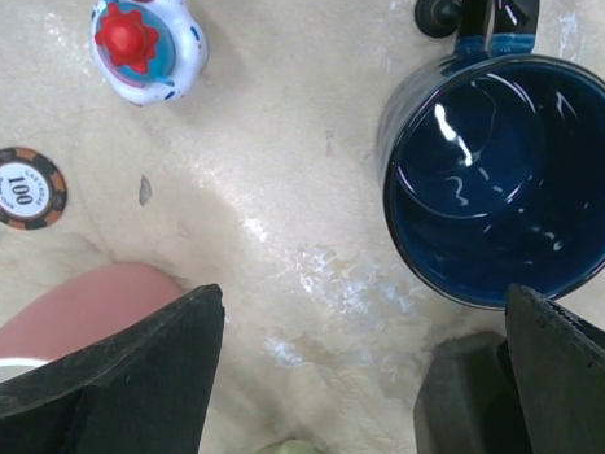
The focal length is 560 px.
the upright dark blue mug at column 514, row 187 camera distance = 260 mm.
further back: the surface at column 490, row 306 or the surface at column 271, row 334 = The surface at column 271, row 334.
the surface at column 419, row 383 depth estimate = 309 mm.
the surface at column 416, row 298 depth from viewpoint = 291 mm.
nearest to cam (the surface at column 527, row 86|the surface at column 380, row 252) = The surface at column 527, row 86.
depth at the surface at column 224, row 435 = 326 mm.
